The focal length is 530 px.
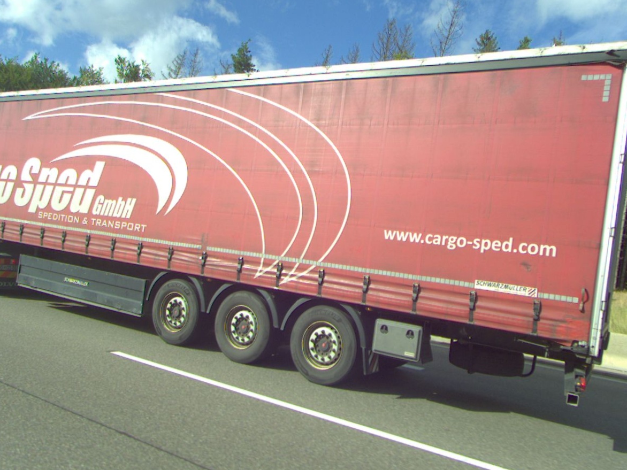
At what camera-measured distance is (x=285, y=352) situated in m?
6.96

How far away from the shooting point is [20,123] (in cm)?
1044

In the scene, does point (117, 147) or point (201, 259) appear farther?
point (117, 147)

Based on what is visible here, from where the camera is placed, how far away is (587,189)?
17.3 feet

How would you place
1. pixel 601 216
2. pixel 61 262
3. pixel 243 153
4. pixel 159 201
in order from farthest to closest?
pixel 61 262 → pixel 159 201 → pixel 243 153 → pixel 601 216

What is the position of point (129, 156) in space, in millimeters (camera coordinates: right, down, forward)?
(-3047, -1231, 8756)

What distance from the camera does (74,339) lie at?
24.2ft

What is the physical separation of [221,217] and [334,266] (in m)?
1.99

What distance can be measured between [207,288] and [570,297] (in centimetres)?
500

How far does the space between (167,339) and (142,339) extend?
1.28ft

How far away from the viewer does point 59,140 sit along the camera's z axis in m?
9.74

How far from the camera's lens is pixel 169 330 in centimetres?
928

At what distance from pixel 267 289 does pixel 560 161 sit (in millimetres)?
4082

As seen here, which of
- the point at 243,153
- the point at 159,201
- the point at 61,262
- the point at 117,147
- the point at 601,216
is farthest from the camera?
the point at 61,262

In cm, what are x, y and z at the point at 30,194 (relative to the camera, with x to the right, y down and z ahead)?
(-538, -72, 1003)

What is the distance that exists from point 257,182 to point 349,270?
180 centimetres

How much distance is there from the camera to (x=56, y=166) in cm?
970

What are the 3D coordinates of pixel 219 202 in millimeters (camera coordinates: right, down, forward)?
(-1378, -442, 7711)

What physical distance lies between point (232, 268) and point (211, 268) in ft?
1.30

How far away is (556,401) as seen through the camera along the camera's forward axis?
24.7ft

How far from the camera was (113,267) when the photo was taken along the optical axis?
958 centimetres

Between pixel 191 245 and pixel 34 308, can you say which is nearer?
pixel 191 245

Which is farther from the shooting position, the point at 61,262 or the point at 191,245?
the point at 61,262
